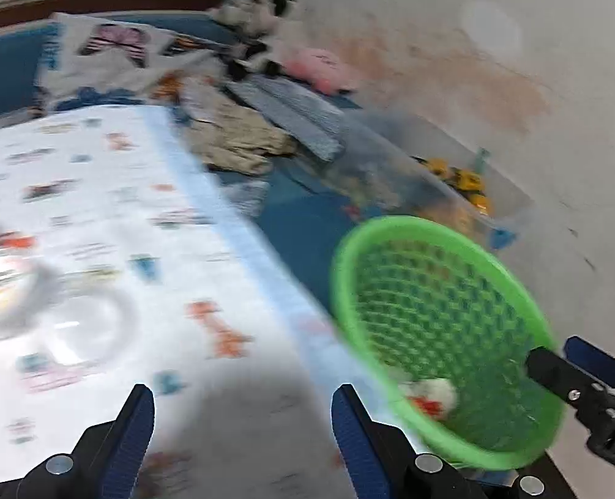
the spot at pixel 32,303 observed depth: 205 millimeters
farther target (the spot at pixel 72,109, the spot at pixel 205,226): the spot at pixel 72,109
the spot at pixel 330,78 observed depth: 1092 millimeters
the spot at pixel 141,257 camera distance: 266 millimeters
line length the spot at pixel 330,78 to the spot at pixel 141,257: 1007 millimeters
